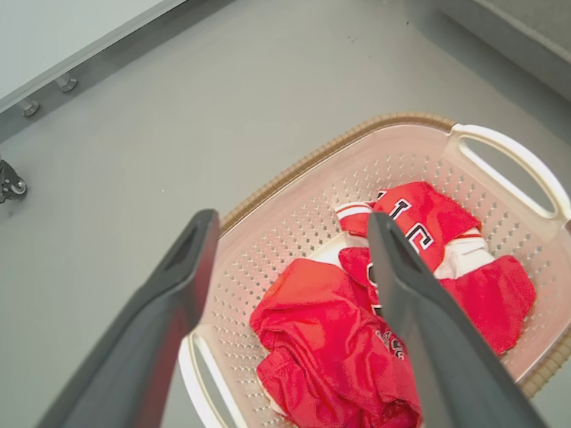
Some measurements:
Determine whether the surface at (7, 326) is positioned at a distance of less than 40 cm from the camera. no
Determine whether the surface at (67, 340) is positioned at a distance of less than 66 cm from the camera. yes
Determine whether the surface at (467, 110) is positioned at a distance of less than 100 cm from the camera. yes
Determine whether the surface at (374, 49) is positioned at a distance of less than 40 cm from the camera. no
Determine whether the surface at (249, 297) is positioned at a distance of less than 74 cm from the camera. yes
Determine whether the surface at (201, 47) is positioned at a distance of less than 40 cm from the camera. no
